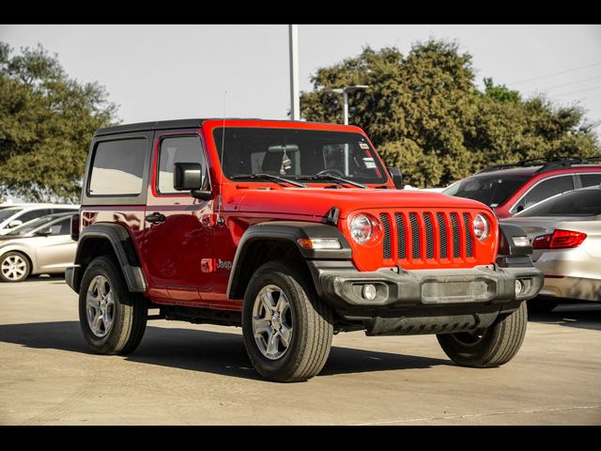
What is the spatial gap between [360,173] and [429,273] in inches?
78.1

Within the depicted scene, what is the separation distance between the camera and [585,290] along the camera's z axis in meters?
12.6

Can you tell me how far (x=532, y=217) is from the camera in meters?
13.3

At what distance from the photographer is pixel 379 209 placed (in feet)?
27.7

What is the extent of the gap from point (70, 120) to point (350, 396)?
5117 cm

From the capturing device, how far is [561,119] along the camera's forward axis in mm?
68438

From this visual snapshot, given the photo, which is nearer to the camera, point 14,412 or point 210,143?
point 14,412

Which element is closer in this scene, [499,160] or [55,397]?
[55,397]

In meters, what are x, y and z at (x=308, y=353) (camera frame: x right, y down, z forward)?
(0.06, 0.92, 8.28)

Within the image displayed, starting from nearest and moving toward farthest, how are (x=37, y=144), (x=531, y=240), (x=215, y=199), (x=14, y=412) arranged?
(x=14, y=412)
(x=215, y=199)
(x=531, y=240)
(x=37, y=144)

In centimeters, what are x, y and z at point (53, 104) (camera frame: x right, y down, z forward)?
(-1235, -605, 5812)

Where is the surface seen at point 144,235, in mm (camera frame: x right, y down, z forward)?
(-1388, 88, 10297)

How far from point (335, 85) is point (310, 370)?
50.4 m

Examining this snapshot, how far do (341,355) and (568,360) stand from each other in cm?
203

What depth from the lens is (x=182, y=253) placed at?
9789 millimetres

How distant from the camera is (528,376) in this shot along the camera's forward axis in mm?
9008

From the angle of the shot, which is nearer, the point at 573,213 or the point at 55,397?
the point at 55,397

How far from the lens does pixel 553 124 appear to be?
68438 mm

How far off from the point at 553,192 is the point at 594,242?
3012 millimetres

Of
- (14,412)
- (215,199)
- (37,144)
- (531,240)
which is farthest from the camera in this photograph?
(37,144)

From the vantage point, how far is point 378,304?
8.12 metres

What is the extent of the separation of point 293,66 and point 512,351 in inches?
631

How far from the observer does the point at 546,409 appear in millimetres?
7352
